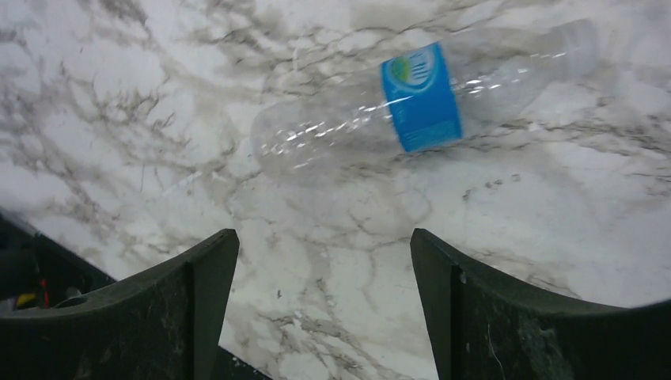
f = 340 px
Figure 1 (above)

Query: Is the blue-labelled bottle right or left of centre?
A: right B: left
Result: A
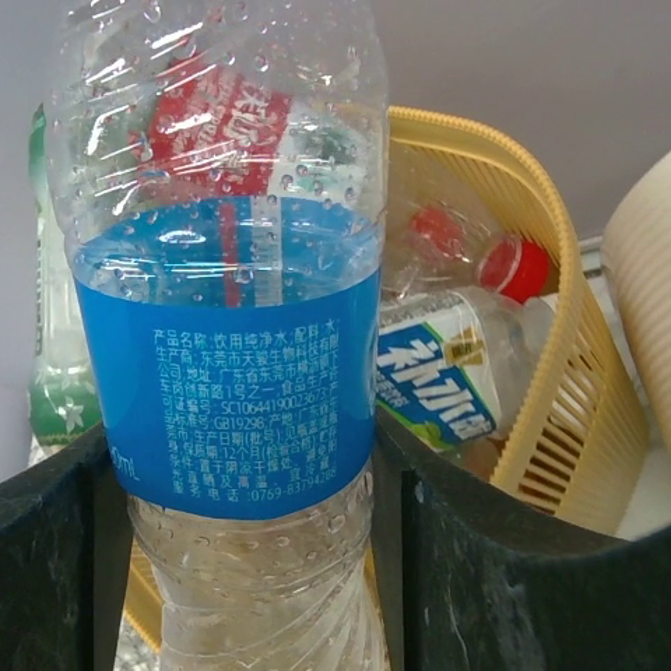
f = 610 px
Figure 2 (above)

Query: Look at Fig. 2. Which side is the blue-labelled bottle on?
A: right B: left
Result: B
